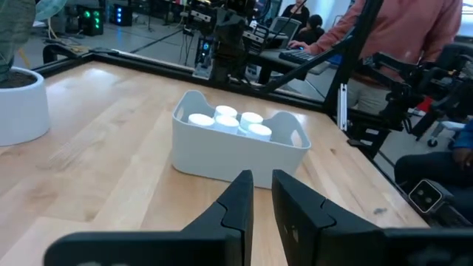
Query: Say whether the white cap at 201,120 is less than 43cm from the pincer tips.
Result: Yep.
Query: Is the basket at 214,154 leftward or rightward of the gripper?
Result: Left.
Query: Is 70cm more than the distance from the fingertips to the plant pot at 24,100?
Result: Yep.
Query: How far does the TCP still need to travel forward to reach the level of the basket (cm)?
Result: 20.1cm.
